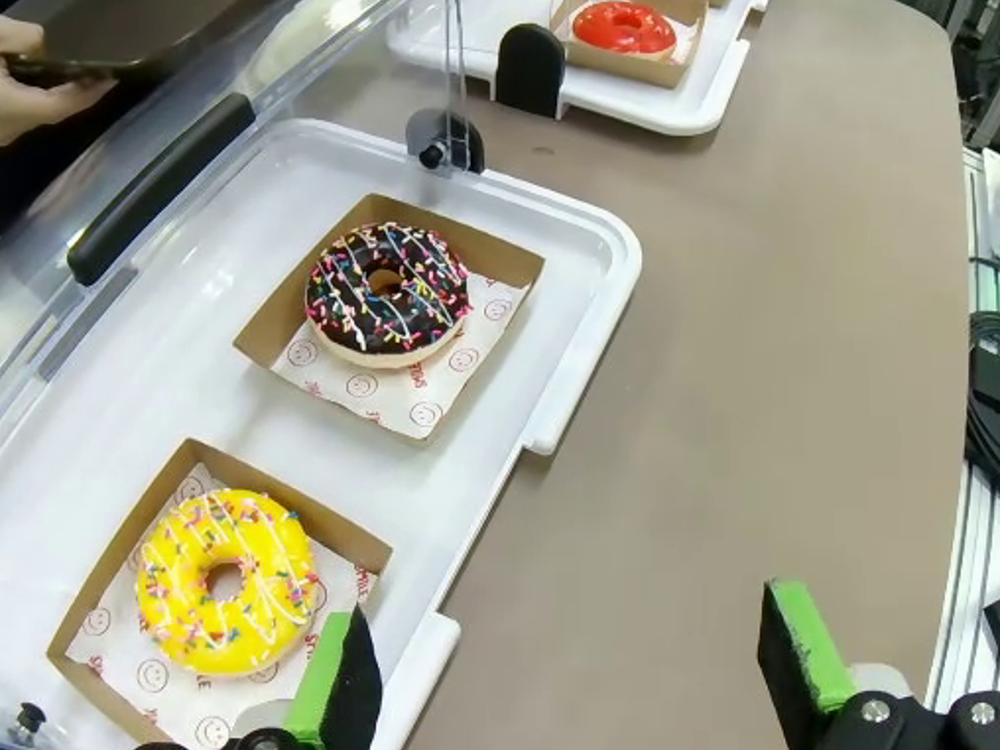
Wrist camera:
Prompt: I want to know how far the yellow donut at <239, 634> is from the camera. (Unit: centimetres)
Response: 29 cm

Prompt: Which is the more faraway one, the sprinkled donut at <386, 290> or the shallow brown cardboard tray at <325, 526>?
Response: the sprinkled donut

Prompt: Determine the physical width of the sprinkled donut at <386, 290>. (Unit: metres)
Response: 0.09 m

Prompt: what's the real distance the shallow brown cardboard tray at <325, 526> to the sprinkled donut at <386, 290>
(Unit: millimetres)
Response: 149 mm

